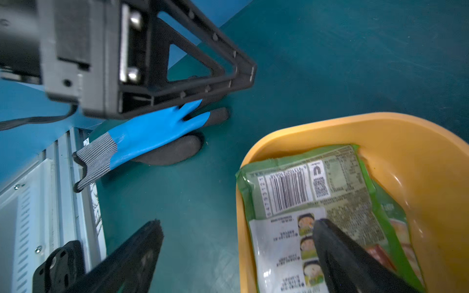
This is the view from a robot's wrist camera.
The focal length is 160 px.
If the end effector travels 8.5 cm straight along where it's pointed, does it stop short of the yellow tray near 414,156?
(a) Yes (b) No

b

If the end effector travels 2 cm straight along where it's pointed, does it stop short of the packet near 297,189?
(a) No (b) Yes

b

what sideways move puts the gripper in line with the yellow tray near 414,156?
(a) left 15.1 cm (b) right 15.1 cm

b

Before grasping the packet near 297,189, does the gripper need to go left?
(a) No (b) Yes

a

